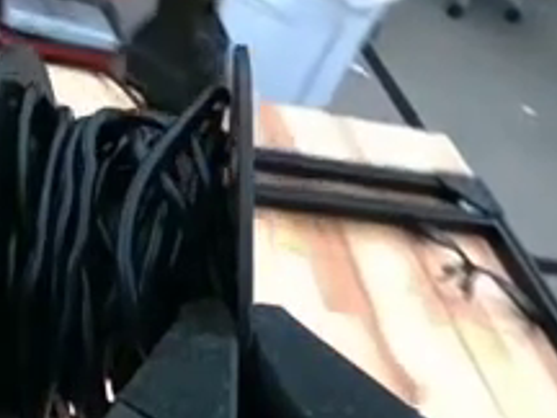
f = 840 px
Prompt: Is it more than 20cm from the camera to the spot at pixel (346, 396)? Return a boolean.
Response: false

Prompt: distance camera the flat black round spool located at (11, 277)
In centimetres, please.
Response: 11.6cm

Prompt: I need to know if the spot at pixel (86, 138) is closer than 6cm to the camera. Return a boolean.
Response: false

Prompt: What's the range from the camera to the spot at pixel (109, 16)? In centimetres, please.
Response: 230.5cm

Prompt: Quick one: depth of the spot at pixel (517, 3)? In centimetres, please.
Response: 387.3cm

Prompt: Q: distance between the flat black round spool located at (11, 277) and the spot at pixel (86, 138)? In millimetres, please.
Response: 24mm

